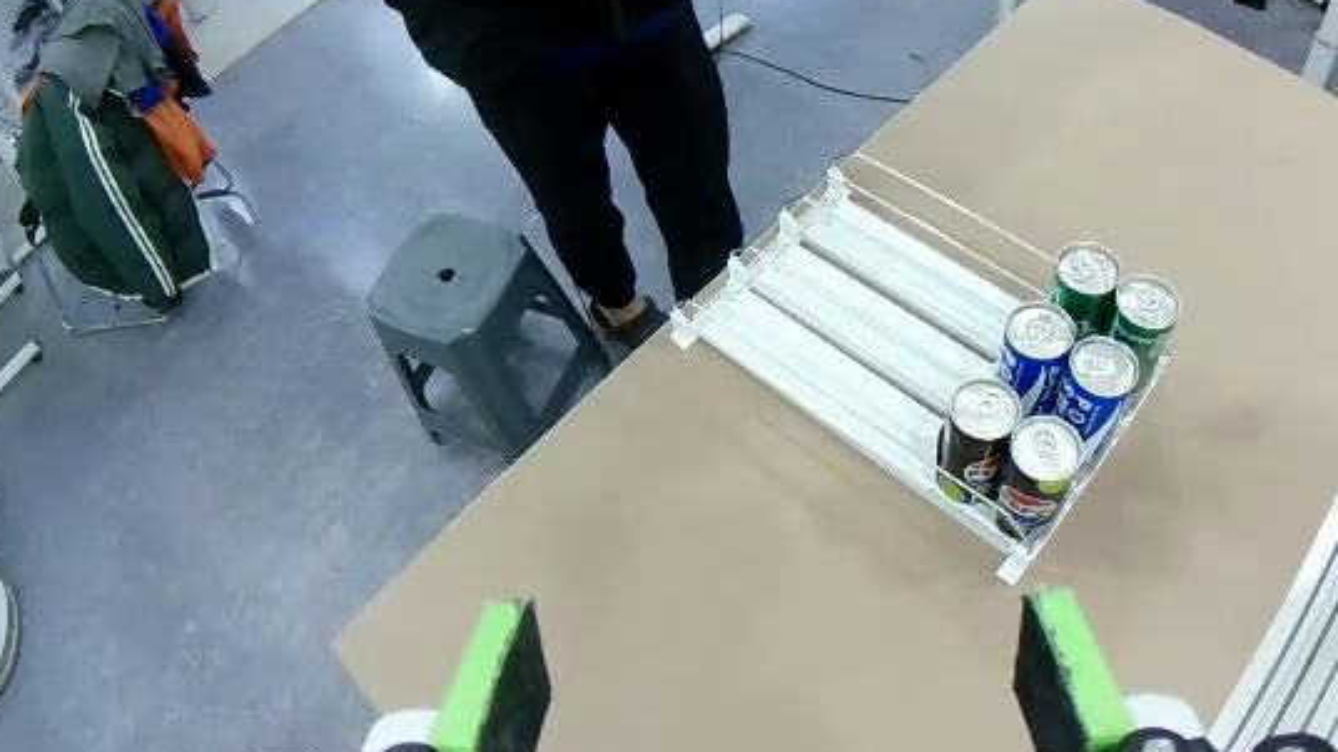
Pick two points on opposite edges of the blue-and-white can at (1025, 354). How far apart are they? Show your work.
Actual size ≈ 4.9 cm
Opposite edges: (1002, 347), (1065, 368)
Size in the image = √((1065 - 1002)² + (368 - 347)²) = 66 px
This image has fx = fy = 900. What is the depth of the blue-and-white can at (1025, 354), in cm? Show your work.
Distance from the camera = focal length × actual size / size in the image = 900 × 4.9 / 66 = 66.8 cm
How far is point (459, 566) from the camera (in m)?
0.710
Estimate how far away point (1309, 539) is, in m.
0.663
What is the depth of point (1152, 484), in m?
0.707
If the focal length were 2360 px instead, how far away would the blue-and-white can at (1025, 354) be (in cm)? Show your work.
Distance from the camera = focal length × actual size / size in the image = 2360 × 4.9 / 66 = 175.2 cm
